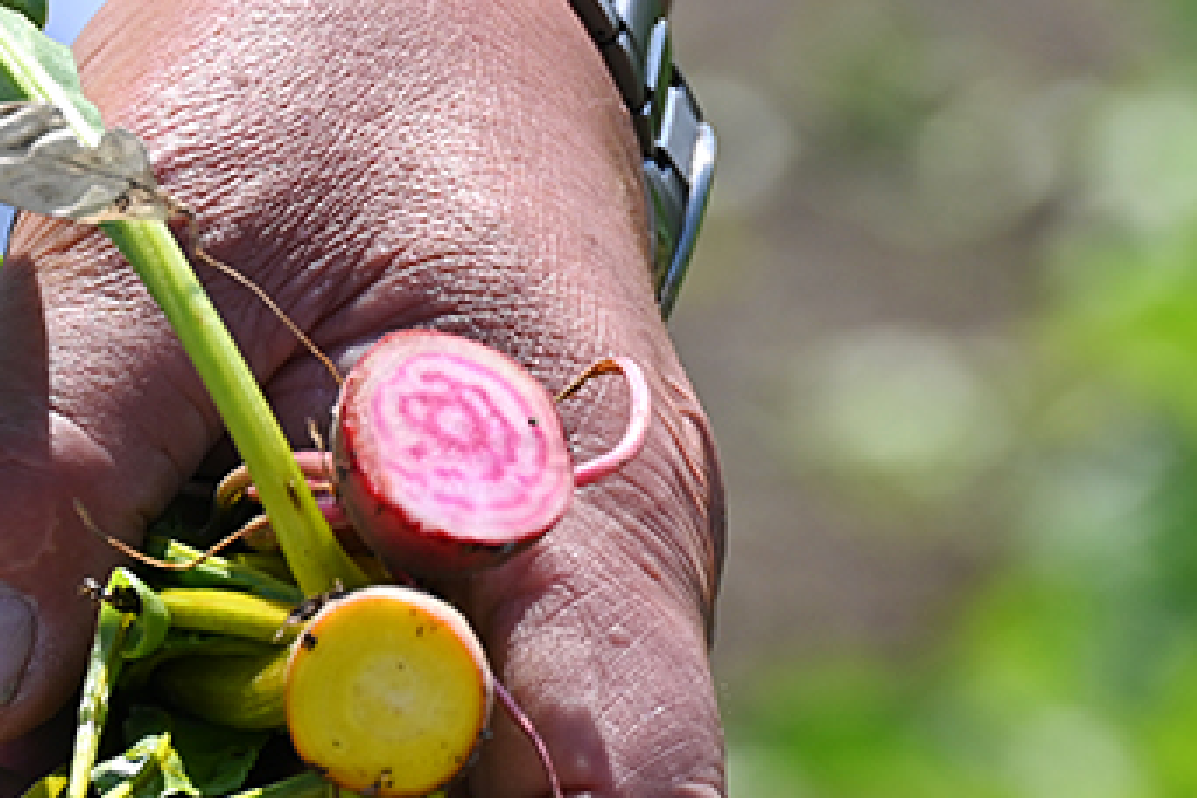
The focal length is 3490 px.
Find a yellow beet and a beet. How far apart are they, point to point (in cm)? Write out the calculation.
Yellow beet: pixel (390, 691), depth ~ 39.8 cm
Beet: pixel (449, 453), depth ~ 40.9 cm
Gap across the image ~ 2.8 cm
Depth gap = 40.9 - 39.8 = 1.1 cm
Total distance = sqrt(gap across the image**2 + depth gap**2) = sqrt(2.8**2 + 1.1**2) = 3.0 cm
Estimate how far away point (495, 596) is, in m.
0.429
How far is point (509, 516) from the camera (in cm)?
41.0
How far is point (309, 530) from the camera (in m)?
0.417
